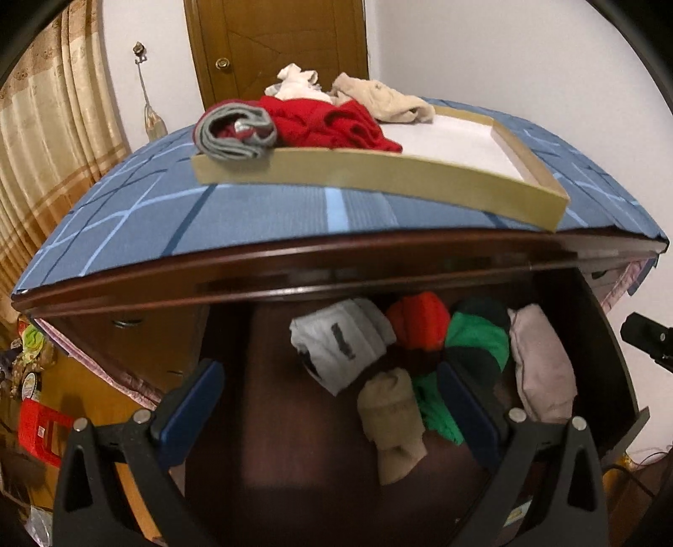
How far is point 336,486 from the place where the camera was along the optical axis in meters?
0.169

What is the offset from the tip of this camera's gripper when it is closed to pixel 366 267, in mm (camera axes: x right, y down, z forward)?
(24, -46, 28)

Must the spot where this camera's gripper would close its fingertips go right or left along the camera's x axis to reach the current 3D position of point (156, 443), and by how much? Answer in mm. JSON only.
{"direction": "left", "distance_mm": 57}

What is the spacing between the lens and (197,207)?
0.177 metres

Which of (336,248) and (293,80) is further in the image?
(293,80)

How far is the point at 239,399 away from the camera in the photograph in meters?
0.227

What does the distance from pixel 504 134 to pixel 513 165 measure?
0.076 meters

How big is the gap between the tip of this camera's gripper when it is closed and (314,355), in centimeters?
10.9

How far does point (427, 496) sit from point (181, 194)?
0.346 meters

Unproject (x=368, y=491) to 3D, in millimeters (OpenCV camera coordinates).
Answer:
(33, 172, 163)

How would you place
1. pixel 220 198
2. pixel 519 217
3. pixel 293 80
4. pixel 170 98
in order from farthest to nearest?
pixel 170 98, pixel 293 80, pixel 220 198, pixel 519 217

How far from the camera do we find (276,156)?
16.4 centimetres

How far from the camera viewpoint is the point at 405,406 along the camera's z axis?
7.12 inches

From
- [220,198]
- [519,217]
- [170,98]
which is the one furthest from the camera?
[170,98]

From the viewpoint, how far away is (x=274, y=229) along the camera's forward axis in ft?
0.474

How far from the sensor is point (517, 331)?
0.705 feet

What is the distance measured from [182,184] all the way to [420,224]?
0.227 metres

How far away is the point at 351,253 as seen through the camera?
0.144 m

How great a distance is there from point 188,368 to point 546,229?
29.4 cm

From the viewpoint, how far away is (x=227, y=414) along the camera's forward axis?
20.7cm

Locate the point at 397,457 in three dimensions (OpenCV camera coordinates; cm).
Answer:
(5.5, 13.7, 16.7)

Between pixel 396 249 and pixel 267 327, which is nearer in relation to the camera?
pixel 396 249

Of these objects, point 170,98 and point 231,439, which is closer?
point 231,439

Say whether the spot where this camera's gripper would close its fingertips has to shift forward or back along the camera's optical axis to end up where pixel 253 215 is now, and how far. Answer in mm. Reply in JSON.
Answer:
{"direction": "forward", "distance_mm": 27}

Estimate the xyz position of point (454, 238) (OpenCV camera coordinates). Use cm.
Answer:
(7.6, -2.9, 14.0)

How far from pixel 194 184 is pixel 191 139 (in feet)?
0.844

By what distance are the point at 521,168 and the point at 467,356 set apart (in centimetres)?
20.2
